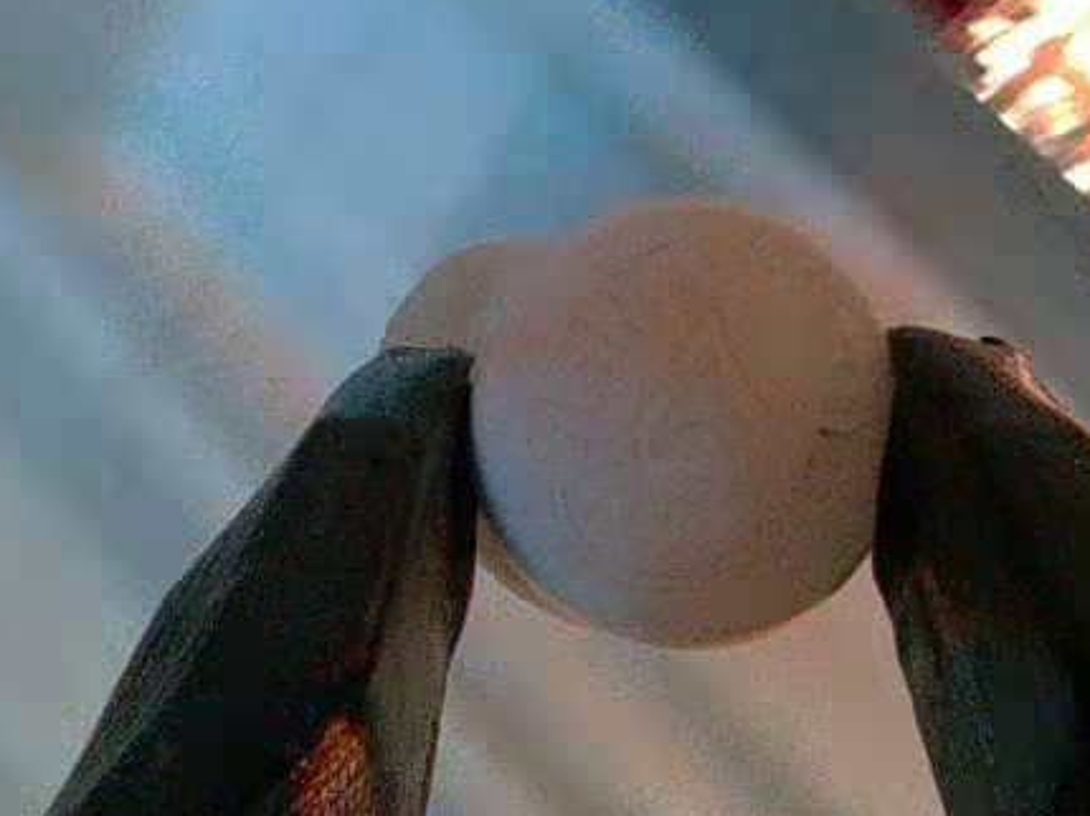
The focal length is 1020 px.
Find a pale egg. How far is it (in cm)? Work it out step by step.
Location: (678, 414)
Edge pixels: (608, 220), (714, 645)
Size in the image = sqrt((714 - 608)^2 + (645 - 220)^2) = 438 px
Actual size: about 3.7 cm
Distance = focal length * actual size / size in the image = 1020 * 3.7 / 438 = 8.6 cm
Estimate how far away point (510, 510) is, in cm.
8.5
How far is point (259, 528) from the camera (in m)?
0.069
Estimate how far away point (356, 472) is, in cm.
7.4
